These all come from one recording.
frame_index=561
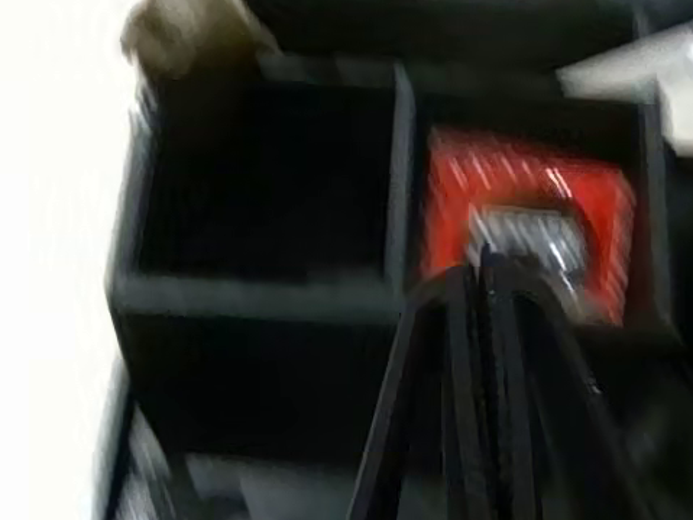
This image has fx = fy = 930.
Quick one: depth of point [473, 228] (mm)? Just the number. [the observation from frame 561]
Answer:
299
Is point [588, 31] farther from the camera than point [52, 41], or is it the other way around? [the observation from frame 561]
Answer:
point [52, 41]
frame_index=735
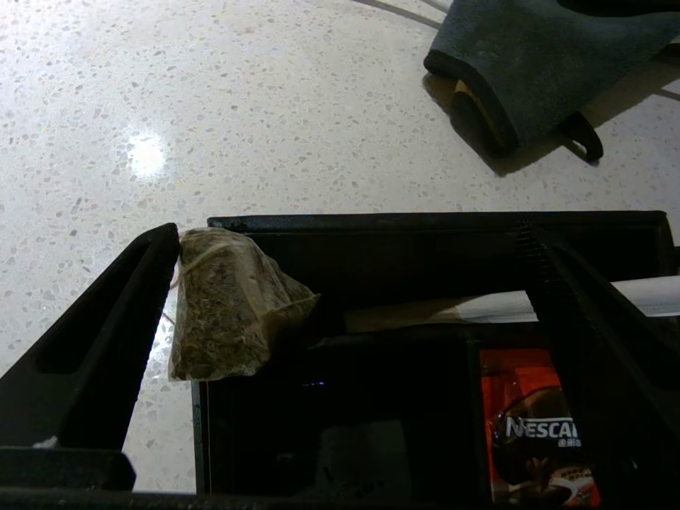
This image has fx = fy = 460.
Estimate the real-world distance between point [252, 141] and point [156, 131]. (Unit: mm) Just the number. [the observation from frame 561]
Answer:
42
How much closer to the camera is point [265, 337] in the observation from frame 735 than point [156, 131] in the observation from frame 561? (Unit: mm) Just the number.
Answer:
173
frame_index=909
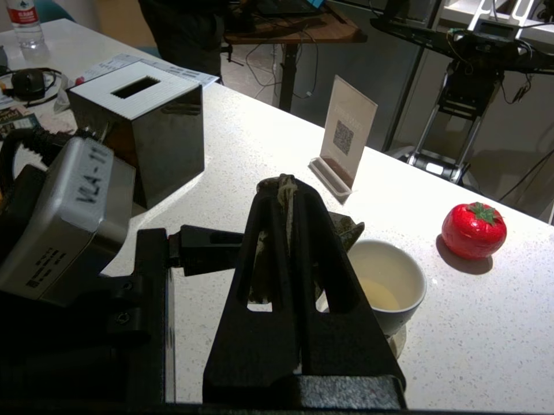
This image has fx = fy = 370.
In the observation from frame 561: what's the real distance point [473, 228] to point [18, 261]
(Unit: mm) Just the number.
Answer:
171
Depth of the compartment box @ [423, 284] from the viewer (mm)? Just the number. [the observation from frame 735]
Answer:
167
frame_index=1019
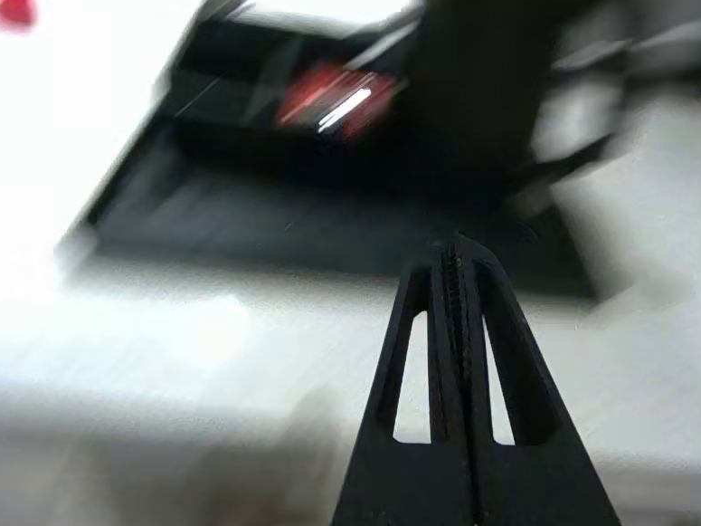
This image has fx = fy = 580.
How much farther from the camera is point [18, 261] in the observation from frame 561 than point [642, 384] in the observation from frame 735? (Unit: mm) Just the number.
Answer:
276
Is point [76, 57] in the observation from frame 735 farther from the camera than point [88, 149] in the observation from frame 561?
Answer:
No.
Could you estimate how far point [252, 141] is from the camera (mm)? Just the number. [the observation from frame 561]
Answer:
320
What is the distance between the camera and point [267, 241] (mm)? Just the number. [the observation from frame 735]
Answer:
139
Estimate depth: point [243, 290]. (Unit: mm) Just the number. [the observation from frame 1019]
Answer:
360
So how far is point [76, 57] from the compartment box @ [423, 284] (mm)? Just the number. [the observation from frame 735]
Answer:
240
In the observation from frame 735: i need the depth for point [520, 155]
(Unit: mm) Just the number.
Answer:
292
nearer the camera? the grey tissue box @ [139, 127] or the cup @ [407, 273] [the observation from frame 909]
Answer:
cup
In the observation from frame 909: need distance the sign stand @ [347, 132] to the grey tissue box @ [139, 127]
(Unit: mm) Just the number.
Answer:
313
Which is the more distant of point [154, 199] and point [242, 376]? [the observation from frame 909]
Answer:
point [154, 199]
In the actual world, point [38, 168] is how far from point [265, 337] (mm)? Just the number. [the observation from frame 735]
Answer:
189
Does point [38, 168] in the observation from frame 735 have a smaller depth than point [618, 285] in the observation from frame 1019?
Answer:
Yes.
